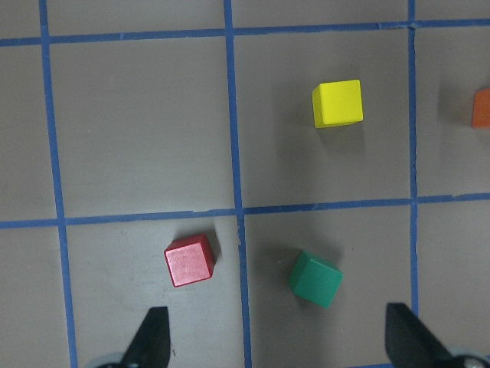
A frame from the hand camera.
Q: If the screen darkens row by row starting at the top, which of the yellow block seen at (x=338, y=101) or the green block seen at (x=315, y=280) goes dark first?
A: the yellow block
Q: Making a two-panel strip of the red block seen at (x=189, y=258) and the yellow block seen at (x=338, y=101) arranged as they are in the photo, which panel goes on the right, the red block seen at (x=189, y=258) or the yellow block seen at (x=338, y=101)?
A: the yellow block
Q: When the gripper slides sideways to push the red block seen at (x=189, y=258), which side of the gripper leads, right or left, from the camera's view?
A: left
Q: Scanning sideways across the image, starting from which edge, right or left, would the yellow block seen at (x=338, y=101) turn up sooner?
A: right
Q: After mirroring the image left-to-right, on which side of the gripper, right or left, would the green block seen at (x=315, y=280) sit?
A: left
